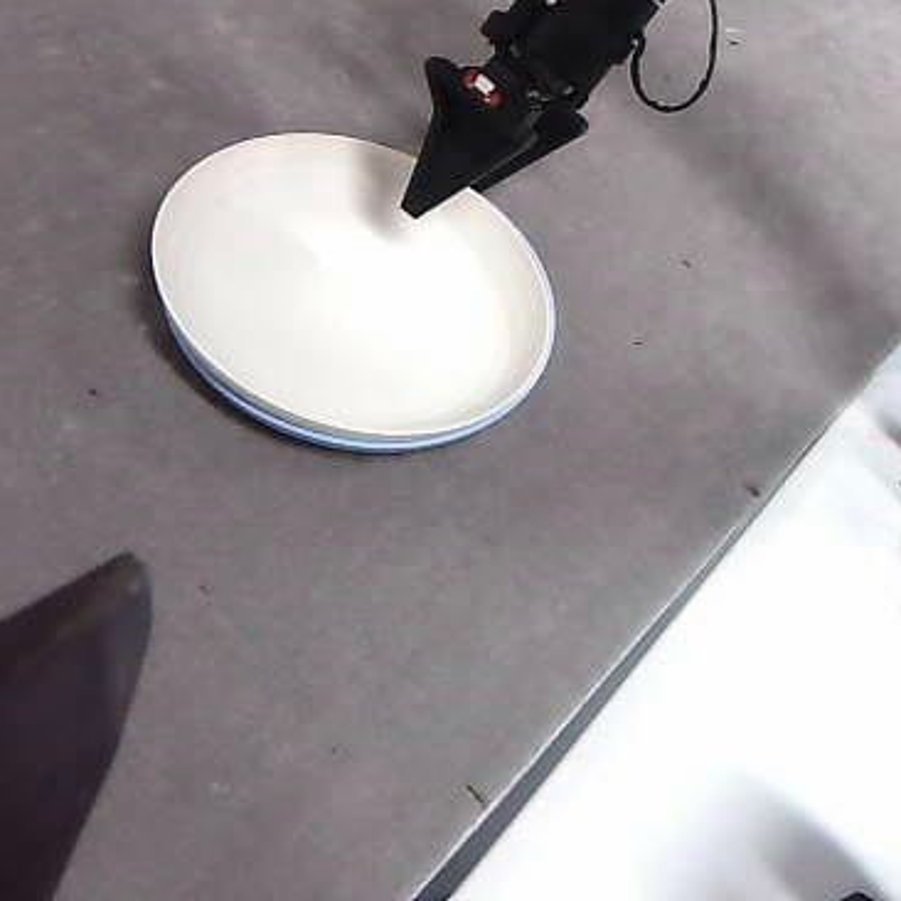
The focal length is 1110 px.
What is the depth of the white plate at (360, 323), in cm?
55.1
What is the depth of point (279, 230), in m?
0.595
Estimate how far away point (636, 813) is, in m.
0.467
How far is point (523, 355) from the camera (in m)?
0.579
